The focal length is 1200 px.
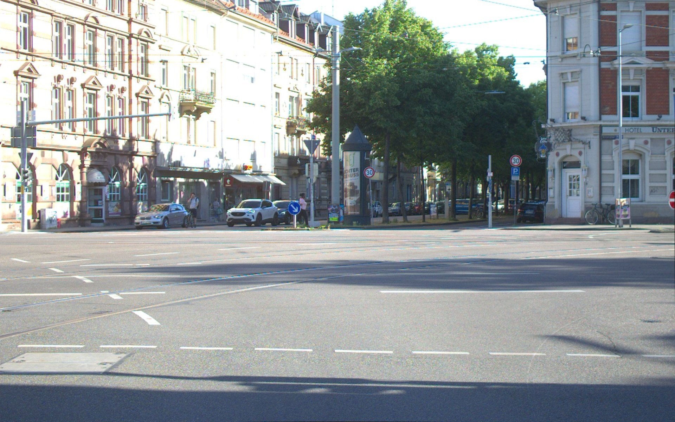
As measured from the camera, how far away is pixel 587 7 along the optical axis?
191 ft

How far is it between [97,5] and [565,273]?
52.0m

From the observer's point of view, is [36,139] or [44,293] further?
[36,139]

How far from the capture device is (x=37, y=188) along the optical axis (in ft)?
191

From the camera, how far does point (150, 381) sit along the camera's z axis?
9.20m

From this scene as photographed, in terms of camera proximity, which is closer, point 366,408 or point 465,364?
point 366,408

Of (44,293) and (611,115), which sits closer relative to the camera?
(44,293)

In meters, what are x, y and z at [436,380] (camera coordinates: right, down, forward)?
(0.79, 1.36, 9.49)

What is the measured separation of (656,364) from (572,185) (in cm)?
4966

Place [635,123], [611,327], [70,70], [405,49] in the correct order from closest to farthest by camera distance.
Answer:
[611,327], [635,123], [70,70], [405,49]

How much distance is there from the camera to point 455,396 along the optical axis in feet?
28.8

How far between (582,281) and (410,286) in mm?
3088

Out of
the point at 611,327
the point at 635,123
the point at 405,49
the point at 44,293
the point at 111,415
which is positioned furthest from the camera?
the point at 405,49

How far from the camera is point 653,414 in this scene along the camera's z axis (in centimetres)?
825

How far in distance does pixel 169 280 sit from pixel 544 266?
7438mm

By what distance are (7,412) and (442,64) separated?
6297 cm

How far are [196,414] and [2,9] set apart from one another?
54.2m

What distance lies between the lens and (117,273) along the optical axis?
792 inches

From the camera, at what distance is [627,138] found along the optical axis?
57482 mm

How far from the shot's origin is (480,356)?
10781mm

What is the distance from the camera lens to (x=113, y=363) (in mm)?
9853

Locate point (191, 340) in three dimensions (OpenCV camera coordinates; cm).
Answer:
(-137, 127, 1148)

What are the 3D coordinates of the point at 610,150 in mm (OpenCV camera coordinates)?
(13157, -2664, 57494)
